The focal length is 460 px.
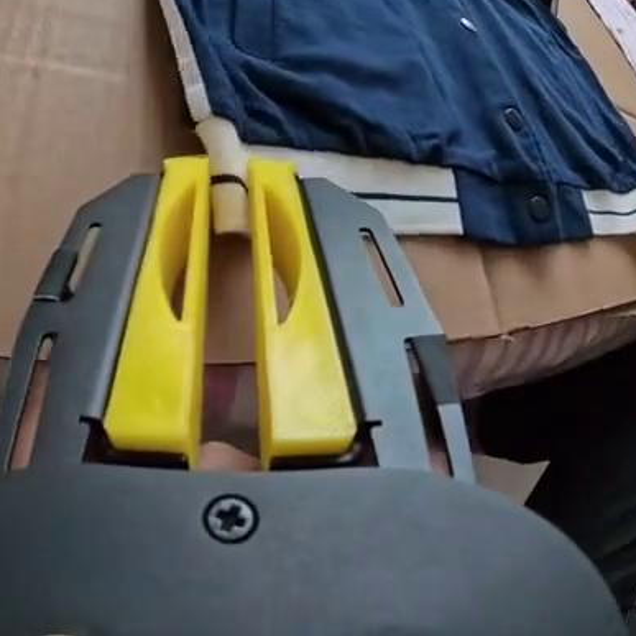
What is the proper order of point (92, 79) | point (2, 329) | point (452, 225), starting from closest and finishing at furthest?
point (2, 329) → point (92, 79) → point (452, 225)

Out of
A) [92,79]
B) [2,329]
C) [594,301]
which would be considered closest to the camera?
[2,329]

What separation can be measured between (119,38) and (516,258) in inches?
15.05

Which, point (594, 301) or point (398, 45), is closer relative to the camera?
point (398, 45)

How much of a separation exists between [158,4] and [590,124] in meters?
0.635

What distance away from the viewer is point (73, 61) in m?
0.229

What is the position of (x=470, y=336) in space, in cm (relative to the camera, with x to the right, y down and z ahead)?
(11.8, 1.8, 36.3)

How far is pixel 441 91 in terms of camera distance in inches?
16.07

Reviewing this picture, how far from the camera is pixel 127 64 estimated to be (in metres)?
0.251

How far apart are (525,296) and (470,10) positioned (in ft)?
1.273

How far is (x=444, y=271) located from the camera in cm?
35.6

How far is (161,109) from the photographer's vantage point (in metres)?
0.261

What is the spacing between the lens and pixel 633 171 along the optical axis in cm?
62.7

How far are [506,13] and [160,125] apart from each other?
23.84 inches

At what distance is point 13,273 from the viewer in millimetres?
198

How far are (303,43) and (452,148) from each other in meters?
0.162

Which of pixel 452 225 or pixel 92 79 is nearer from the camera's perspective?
pixel 92 79

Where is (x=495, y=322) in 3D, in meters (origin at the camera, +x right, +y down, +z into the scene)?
(0.147, 0.010, 0.384)

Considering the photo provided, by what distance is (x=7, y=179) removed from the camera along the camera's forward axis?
20.0cm

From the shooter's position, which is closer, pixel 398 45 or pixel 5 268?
pixel 5 268

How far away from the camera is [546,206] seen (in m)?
0.446

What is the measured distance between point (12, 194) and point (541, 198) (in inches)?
18.28

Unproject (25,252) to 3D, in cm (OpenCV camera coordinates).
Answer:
(-14.7, -2.6, 20.3)
